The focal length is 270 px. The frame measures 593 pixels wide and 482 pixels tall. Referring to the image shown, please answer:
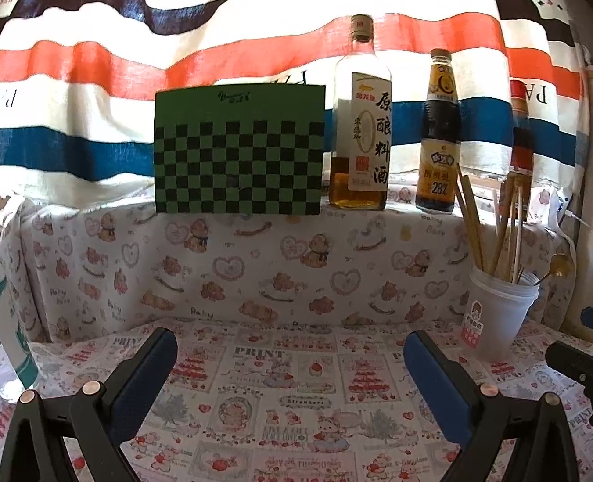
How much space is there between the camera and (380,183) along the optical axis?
304 mm

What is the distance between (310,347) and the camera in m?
0.284

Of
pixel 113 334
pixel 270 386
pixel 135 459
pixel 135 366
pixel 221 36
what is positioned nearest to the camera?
pixel 135 366

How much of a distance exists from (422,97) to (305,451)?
431 millimetres

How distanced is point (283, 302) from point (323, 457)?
0.616 ft

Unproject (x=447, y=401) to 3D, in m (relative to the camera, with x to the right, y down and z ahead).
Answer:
(0.049, 0.050, 0.065)

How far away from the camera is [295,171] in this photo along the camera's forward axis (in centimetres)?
25.3

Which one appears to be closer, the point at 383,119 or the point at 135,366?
the point at 135,366

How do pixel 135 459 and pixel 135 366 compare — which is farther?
pixel 135 459

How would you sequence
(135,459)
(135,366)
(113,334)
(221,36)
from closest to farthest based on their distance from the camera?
(135,366)
(135,459)
(221,36)
(113,334)

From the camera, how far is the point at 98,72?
225mm

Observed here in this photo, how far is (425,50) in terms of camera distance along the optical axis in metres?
0.289

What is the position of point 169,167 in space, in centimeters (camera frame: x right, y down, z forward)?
(-12.7, -7.6, 24.5)

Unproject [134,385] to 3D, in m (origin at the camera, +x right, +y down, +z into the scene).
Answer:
(-0.051, 0.045, 0.065)

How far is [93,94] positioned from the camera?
22.9 centimetres

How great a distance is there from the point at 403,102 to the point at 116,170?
40.4 cm

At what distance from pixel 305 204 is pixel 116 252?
0.804ft

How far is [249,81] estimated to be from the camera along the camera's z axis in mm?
336

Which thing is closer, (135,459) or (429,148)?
(135,459)

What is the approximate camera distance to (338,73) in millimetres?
270

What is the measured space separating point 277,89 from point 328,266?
194 mm

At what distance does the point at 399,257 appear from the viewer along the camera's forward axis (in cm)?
30.6

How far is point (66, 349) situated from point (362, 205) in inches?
17.20
